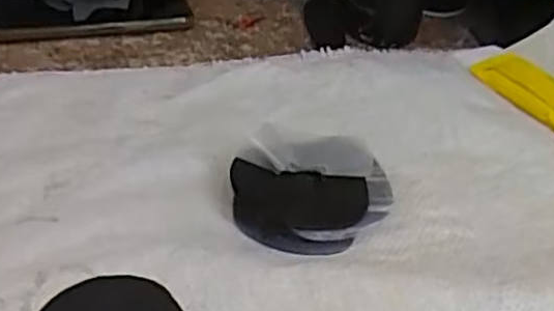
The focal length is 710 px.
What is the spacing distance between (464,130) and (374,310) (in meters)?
0.195

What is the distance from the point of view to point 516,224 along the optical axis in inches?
18.08

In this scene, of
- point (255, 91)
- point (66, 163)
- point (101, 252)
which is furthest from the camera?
point (255, 91)

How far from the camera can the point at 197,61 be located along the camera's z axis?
1.850 ft

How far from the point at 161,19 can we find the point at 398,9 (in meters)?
0.197

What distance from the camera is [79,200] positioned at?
1.387ft

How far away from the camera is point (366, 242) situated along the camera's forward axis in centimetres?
42.9

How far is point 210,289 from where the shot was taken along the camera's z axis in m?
0.387

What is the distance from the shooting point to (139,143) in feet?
1.559

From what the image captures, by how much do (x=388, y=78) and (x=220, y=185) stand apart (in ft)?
0.647

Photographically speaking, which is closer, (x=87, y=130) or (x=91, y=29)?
(x=87, y=130)

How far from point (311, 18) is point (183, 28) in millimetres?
120

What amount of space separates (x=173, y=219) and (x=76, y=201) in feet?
0.193

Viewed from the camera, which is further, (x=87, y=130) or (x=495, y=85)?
(x=495, y=85)

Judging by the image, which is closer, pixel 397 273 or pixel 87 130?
pixel 397 273

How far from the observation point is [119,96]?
512 millimetres

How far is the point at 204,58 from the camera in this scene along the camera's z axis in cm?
57.3

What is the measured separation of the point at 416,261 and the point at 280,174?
0.097 m

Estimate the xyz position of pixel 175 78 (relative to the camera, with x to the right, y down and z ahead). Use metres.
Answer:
(-0.077, -0.058, 0.539)

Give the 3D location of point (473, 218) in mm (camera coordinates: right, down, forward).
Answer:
(126, 40, 461)

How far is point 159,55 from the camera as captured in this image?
1.854 feet

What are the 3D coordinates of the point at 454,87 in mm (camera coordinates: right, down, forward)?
(141, -54, 577)

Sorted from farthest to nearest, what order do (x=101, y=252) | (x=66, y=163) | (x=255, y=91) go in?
(x=255, y=91) > (x=66, y=163) > (x=101, y=252)
